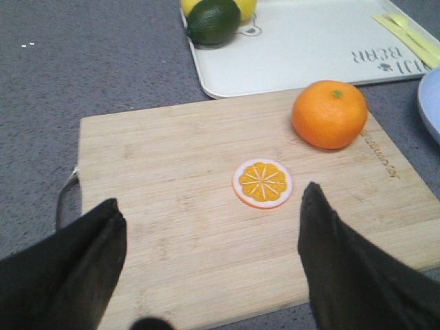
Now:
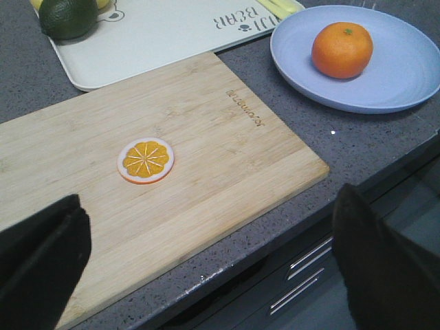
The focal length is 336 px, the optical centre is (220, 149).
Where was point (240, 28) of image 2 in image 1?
[380, 66]
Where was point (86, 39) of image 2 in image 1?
[222, 48]
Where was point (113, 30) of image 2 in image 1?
[249, 44]
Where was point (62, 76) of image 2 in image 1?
[194, 79]
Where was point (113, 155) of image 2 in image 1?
[230, 168]
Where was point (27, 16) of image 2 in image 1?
[173, 16]
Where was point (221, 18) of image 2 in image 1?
[360, 52]
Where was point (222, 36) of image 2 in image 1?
[359, 71]
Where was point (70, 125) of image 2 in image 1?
[194, 128]
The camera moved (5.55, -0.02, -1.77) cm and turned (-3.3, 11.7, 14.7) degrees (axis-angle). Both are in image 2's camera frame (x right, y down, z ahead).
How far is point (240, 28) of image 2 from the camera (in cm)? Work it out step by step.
Same point in image 1: (380, 66)
Lens distortion: small
Corrected for the turn = (380, 66) rotated by (3.3, -11.7, -14.7) degrees = (278, 24)
Disparity in x = 278 - 240 = 38 px
Pixels from centre = 278 - 220 = 58 px
Depth = (focal length * move right - pixels from centre * move ahead) / disparity = (336 * 5.55 - 58 * (-1.77)) / 38 = (1864.8 - (-102.66)) / 38 = 1967.46 / 38 = 51.8 cm
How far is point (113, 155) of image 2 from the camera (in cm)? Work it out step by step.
Same point in image 1: (230, 168)
Lens distortion: small
Corrected for the turn = (230, 168) rotated by (3.3, -11.7, -14.7) degrees = (164, 155)
Disparity in x = 164 - 113 = 51 px
Pixels from centre = 164 - 220 = -56 px
Depth = (focal length * move right - pixels from centre * move ahead) / disparity = (336 * 5.55 - (-56) * (-1.77)) / 51 = (1864.8 - 99.12) / 51 = 1765.68 / 51 = 34.6 cm
